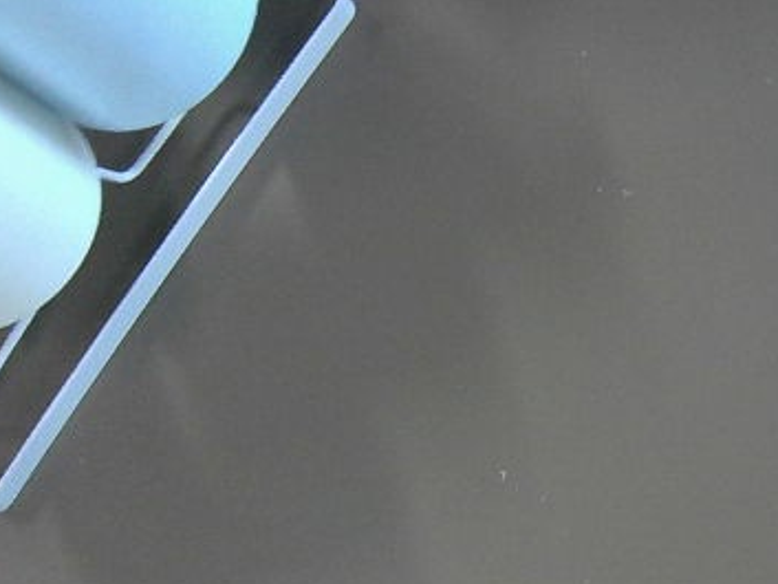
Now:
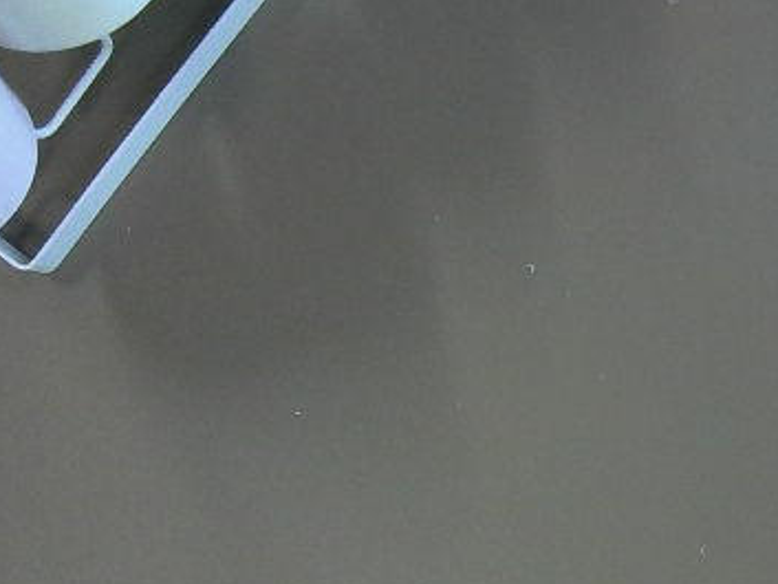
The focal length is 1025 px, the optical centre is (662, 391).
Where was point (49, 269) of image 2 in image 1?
[0, 512]
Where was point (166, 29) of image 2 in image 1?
[108, 255]
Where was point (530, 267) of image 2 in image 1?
[499, 473]
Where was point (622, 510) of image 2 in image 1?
out of view
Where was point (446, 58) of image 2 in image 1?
[399, 264]
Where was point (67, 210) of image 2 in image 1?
[17, 447]
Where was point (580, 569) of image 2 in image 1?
out of view
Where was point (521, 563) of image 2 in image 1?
out of view
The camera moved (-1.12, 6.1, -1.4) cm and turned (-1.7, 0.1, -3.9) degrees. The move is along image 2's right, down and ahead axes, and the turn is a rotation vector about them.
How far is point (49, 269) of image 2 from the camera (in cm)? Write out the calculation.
Match in image 1: (0, 512)
Lens distortion: small
With the camera's turn undone = (0, 512) rotated by (1.7, -0.1, 3.9) degrees = (-7, 436)
Shift in y = 436 - 269 = 167 px
Pixels from centre = 436 - 391 = 45 px
Depth = (focal length · move down - pixels from centre · move ahead) / shift = (1025 · 6.1 - 45 · (-1.4)) / 167 = (6252.5 - (-63)) / 167 = 6315.5 / 167 = 37.8 cm
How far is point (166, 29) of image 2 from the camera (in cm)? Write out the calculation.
Match in image 1: (108, 255)
Lens distortion: small
With the camera's turn undone = (108, 255) rotated by (1.7, -0.1, 3.9) degrees = (115, 186)
Shift in y = 186 - 29 = 157 px
Pixels from centre = 186 - 391 = -205 px
Depth = (focal length · move down - pixels from centre · move ahead) / shift = (1025 · 6.1 - (-205) · (-1.4)) / 157 = (6252.5 - 287) / 157 = 5965.5 / 157 = 38.0 cm
